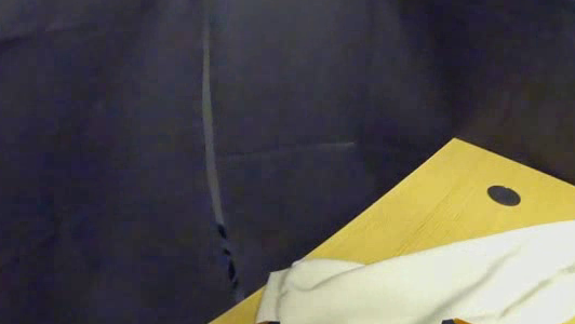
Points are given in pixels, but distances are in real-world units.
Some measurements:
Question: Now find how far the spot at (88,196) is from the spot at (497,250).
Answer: 0.555 meters.

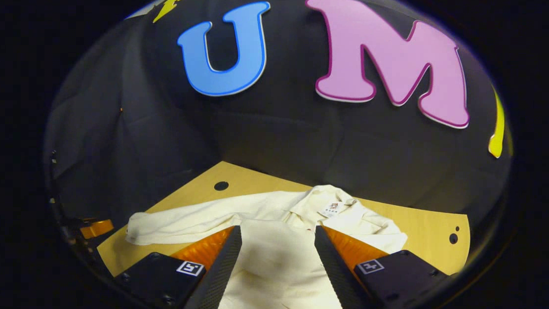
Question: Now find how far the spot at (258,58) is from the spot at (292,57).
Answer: 0.080 meters.

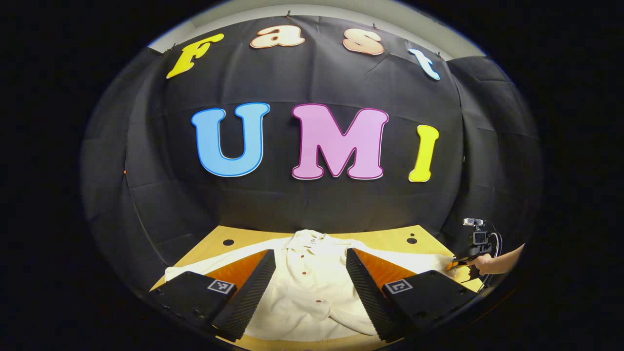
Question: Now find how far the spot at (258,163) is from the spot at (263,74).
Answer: 0.385 meters.

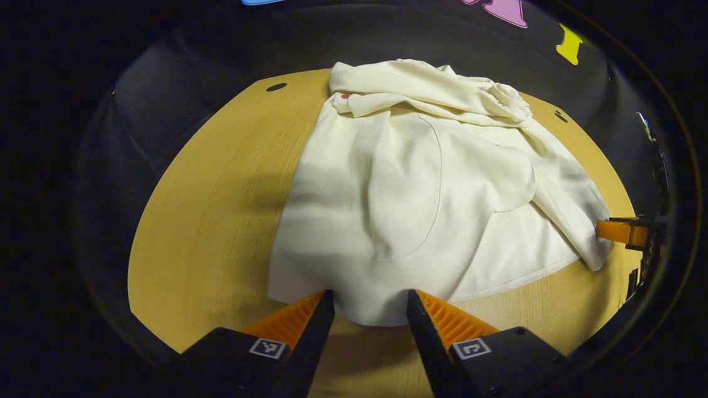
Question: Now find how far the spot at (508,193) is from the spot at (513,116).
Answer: 0.170 meters.

